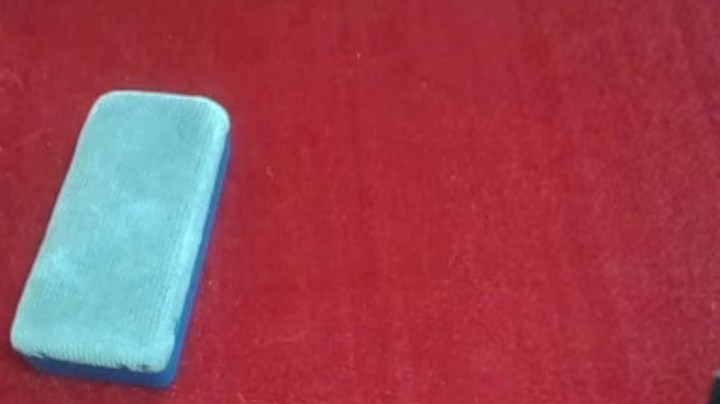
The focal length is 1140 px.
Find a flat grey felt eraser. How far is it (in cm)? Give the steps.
Pixel: (122, 234)
Opposite edges: (51, 215), (205, 255)
Apparent span = sqrt((205 - 51)**2 + (255 - 215)**2) = 159 px
Physical span ~ 5.6 cm
Distance = focal length * physical span / apparent span = 1140 * 5.6 / 159 = 40.2 cm
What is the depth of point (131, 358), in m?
0.38
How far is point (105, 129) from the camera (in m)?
0.43
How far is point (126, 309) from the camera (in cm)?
38.4
